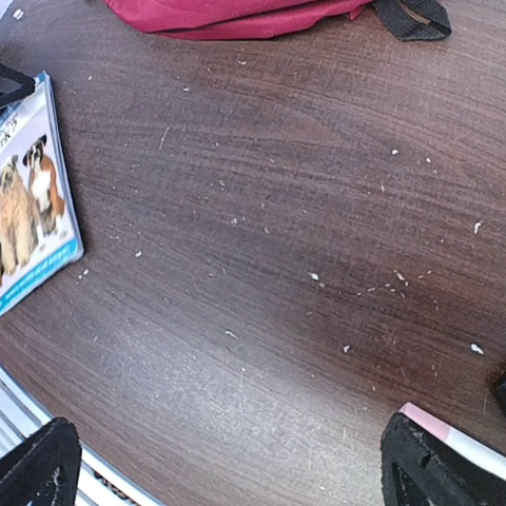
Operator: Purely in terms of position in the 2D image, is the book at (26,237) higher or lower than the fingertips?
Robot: In the 2D image, the book at (26,237) appears higher than the fingertips.
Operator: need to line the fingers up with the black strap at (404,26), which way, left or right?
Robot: Right, that's it.
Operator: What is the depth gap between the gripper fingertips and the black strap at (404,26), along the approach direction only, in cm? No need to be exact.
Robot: Roughly 18 centimeters ahead of the tips.
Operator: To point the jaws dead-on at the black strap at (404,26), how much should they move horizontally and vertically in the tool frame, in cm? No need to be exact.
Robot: Shift 13 centimeters right and 15 centimeters up.
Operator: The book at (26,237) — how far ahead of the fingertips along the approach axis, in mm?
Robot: I'd say 197 millimeters.
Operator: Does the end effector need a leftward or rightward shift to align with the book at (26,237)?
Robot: Left.
